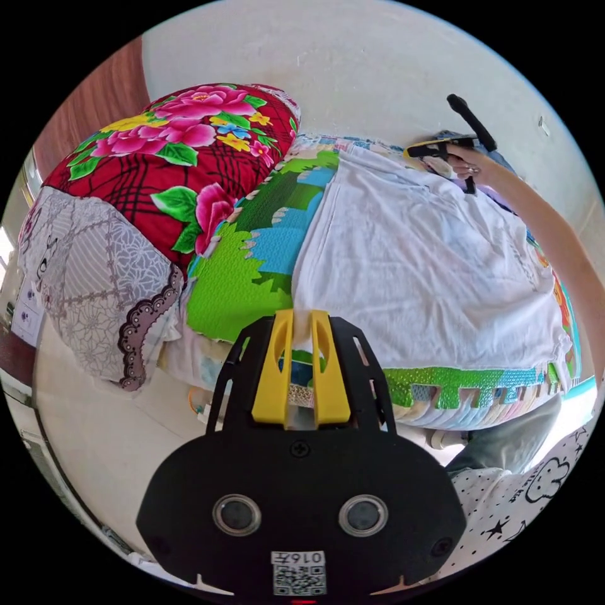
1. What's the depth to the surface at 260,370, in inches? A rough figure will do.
3 inches.
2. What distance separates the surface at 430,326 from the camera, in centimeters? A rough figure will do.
The camera is 19 centimeters from the surface at 430,326.
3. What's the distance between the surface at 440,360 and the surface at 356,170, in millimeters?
Straight line: 432 millimeters.
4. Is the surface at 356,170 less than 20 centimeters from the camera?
no
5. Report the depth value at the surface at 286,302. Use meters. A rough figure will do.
Roughly 0.20 meters from the viewpoint.
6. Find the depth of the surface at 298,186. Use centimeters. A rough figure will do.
31 centimeters from the camera.
